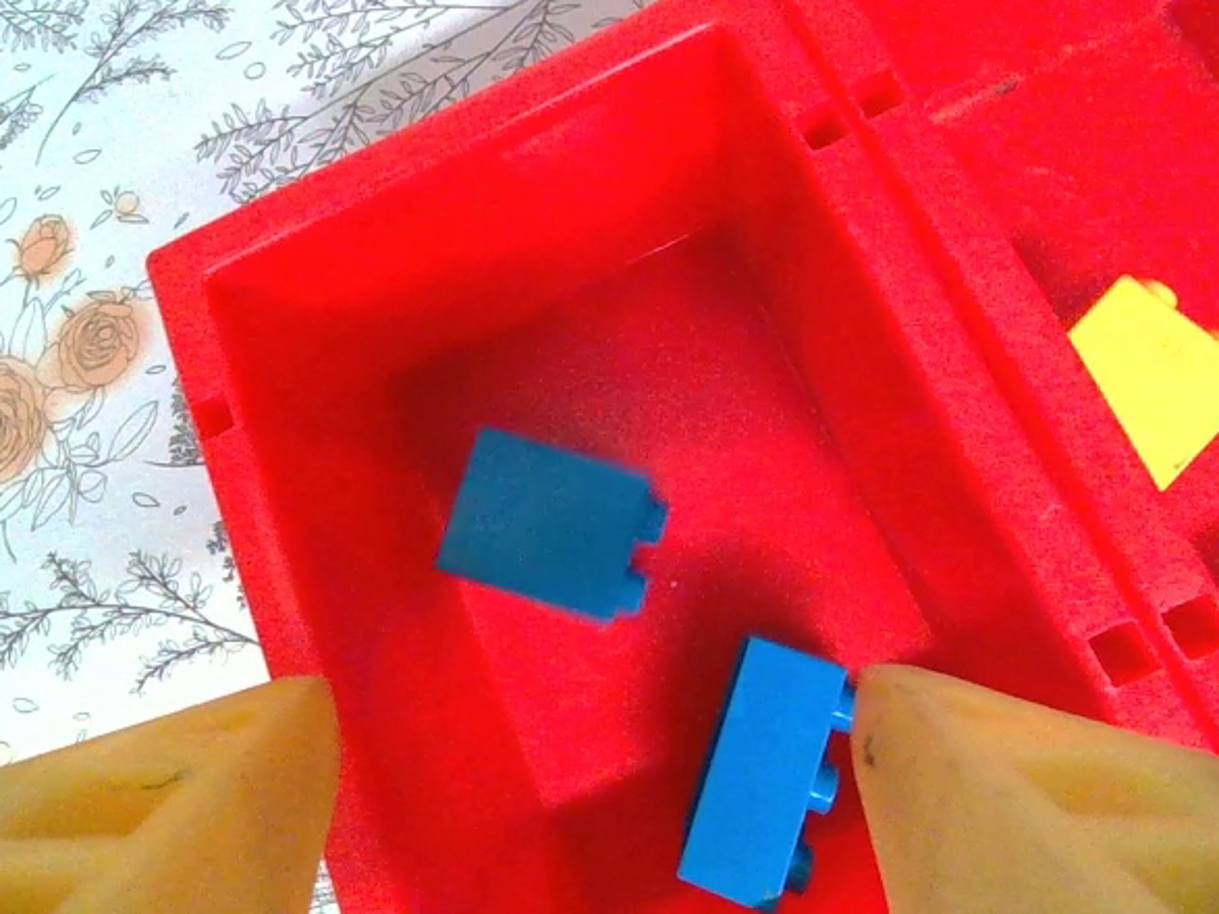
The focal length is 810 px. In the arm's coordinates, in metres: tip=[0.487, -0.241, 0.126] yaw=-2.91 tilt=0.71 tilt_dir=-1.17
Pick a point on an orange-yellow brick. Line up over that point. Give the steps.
Orange-yellow brick: pixel (1159, 381)
Where the gripper would land: (657, 666)
Error right in the picture: about 0.101 m
Error up in the picture: about 0.054 m
Picture right, in the arm's axes = (cos(yaw), sin(yaw)) = (cos(-2.91), sin(-2.91)) = (-0.973, -0.230)
Picture up, in the arm's axes = (-sin(yaw), cos(yaw)) = (0.230, -0.973)
Move = error right * picture right + error up * picture up = 0.101 * (-0.973, -0.230) + 0.054 * (0.230, -0.973) = (-0.086, -0.076) m
Goal = tip + move = (0.487, -0.241) + (-0.086, -0.076) = (0.401, -0.317) m
Length of the move = sqrt((-0.086)^2 + (-0.076)^2) = 0.115 m
Lined up to begin with (within 0.02 m)? 0.115 >= 0.02, so no
